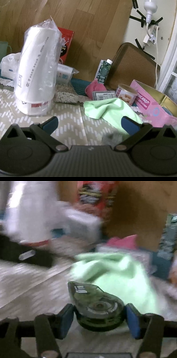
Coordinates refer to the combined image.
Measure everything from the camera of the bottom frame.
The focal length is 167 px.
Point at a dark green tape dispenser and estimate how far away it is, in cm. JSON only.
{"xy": [96, 301], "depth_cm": 13.3}
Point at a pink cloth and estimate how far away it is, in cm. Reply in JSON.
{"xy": [123, 240], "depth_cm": 29.3}
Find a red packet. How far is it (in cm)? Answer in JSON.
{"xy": [96, 189], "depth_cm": 39.3}
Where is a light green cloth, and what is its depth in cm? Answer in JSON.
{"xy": [116, 272], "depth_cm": 22.4}
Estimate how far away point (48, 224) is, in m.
0.29
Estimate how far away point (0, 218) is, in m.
0.48
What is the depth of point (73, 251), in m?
0.30
